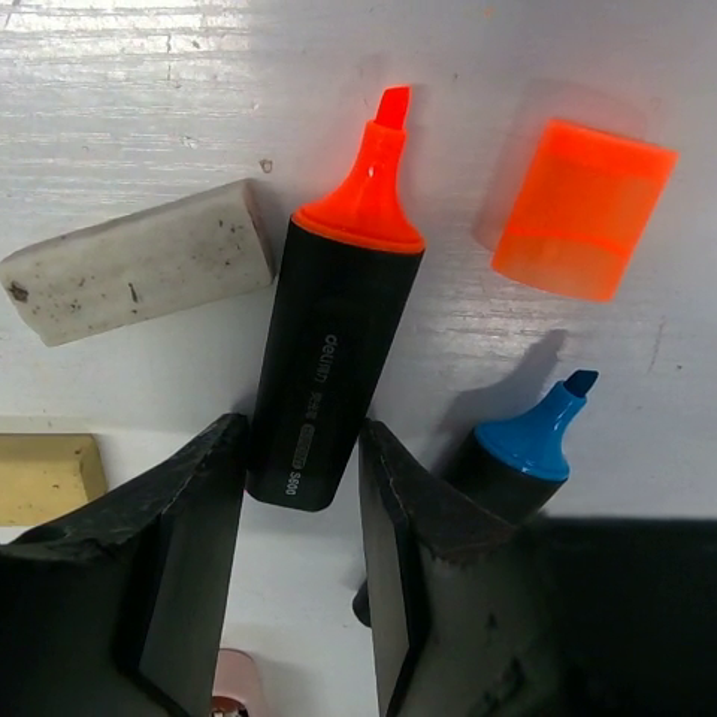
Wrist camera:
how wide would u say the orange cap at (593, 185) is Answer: Approximately 2.6 cm.
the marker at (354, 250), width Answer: Approximately 2.6 cm.
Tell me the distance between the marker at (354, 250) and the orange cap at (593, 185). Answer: Approximately 4.7 cm.
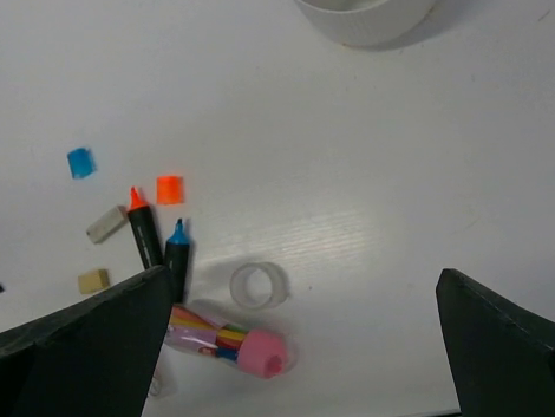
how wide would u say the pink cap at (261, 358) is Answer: Approximately 4.8 cm.
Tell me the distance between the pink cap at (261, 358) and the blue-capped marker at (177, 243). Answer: Approximately 15.6 cm.
